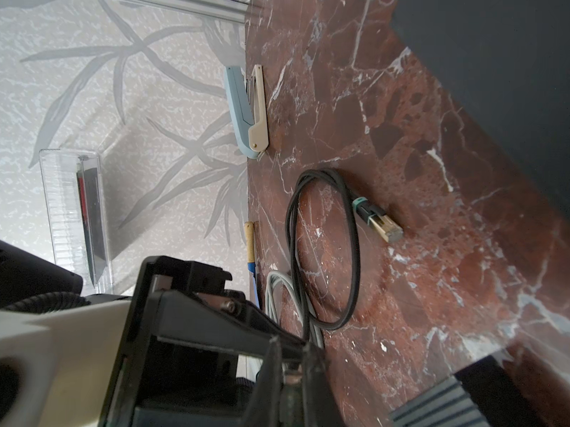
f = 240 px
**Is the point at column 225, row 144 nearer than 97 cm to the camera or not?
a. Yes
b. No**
a

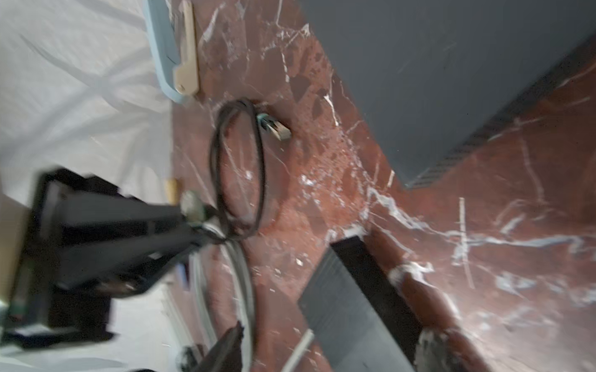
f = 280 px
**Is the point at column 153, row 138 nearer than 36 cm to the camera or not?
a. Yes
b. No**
b

